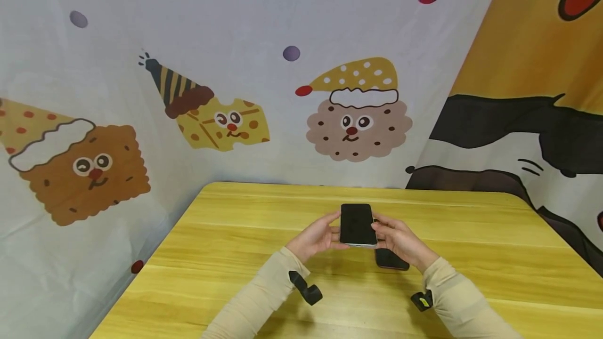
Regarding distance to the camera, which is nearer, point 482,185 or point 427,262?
point 427,262

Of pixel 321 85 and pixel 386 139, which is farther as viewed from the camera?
pixel 386 139

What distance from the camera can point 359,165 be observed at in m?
0.686

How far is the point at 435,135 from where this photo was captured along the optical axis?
1.911 feet

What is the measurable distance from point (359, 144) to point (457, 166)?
1.003 ft

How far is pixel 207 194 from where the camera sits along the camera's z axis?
0.729 m

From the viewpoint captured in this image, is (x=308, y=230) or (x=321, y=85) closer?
(x=308, y=230)

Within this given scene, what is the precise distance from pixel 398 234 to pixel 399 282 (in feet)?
0.526

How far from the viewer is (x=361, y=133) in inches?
23.57

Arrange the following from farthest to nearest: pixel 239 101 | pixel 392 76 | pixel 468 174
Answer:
pixel 468 174 → pixel 239 101 → pixel 392 76

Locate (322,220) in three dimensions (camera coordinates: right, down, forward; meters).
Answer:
(0.045, 0.109, 0.431)

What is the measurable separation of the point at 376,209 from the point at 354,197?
8.1cm

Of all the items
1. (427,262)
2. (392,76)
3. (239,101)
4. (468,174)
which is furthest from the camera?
(468,174)

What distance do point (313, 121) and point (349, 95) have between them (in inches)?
4.49

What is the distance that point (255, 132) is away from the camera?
654 mm

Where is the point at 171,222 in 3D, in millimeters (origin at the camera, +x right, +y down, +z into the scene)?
(-383, 172, 657)

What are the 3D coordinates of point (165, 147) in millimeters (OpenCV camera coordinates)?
(-360, -68, 592)

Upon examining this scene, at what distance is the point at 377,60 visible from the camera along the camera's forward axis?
468 mm

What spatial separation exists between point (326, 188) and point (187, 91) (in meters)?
0.522

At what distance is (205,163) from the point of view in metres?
0.767

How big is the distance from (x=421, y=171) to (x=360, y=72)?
393 mm

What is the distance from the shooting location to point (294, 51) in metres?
0.474

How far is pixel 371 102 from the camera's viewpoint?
533 millimetres
